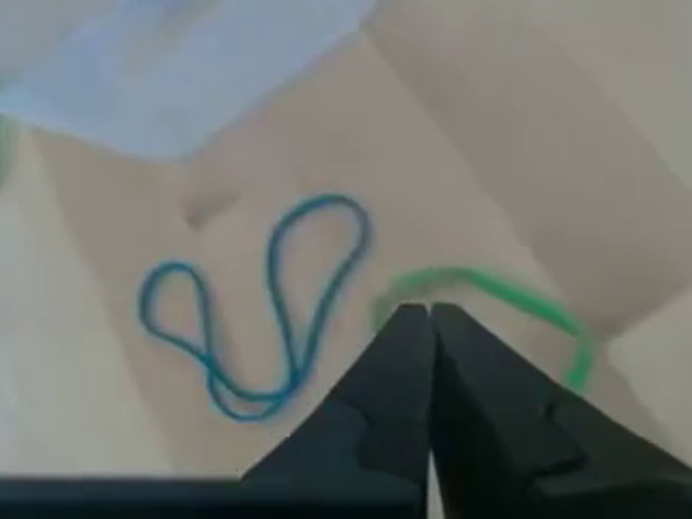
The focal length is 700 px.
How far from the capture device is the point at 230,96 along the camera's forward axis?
25.5cm

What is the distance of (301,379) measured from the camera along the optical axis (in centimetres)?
23.3

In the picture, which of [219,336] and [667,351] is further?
[219,336]

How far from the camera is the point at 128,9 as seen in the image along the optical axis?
197mm

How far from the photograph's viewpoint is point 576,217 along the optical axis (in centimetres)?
20.9

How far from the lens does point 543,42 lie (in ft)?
0.74

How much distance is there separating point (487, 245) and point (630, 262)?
0.138 feet

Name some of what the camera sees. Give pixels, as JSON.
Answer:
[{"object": "blue band", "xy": [288, 351]}, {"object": "green band", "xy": [500, 308]}]

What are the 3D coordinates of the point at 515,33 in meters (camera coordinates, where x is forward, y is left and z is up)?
(0.229, -0.056, 0.075)

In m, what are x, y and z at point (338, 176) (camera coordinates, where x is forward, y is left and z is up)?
(0.244, 0.003, 0.029)

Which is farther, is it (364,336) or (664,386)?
(364,336)

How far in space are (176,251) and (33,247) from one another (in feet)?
0.24

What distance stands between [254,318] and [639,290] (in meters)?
0.12

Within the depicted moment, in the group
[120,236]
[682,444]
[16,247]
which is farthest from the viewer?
[16,247]

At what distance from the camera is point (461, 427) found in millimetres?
83

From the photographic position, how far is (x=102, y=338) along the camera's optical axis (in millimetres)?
269

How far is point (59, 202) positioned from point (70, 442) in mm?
98

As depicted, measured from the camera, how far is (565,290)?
206 millimetres
